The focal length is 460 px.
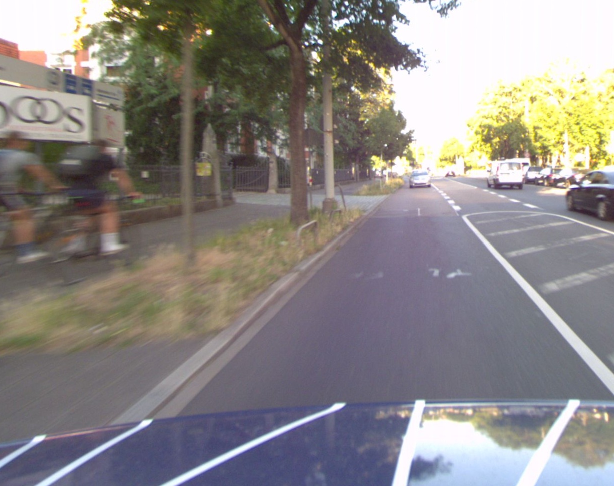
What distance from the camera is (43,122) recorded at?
34.8 feet

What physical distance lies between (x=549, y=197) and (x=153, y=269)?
18.0 meters

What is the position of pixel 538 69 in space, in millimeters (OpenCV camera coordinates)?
(26550, -19753, 45956)

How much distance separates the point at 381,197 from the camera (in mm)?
24771

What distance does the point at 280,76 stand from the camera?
1251 centimetres

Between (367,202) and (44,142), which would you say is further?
(367,202)

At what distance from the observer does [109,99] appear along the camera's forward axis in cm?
1342

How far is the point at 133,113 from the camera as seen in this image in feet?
78.9

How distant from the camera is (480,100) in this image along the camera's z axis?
59.7 m

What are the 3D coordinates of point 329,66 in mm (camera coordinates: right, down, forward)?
(627, -4716, 11943)

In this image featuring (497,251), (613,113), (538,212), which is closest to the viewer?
(497,251)

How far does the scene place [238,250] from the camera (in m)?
8.91

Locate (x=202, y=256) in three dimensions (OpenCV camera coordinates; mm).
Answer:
(-1535, 160, 8120)

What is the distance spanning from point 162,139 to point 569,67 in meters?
41.5

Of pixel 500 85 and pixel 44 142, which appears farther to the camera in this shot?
pixel 500 85

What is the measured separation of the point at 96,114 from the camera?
42.5 feet

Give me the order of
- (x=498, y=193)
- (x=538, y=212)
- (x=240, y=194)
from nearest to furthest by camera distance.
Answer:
(x=538, y=212) < (x=498, y=193) < (x=240, y=194)

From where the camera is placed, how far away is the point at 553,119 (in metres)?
35.3

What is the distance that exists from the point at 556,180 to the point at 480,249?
2392 centimetres

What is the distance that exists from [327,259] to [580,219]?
7.65 m

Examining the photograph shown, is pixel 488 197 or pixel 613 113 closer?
pixel 488 197

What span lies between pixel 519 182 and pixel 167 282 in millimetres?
24917

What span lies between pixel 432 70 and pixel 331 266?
7191mm
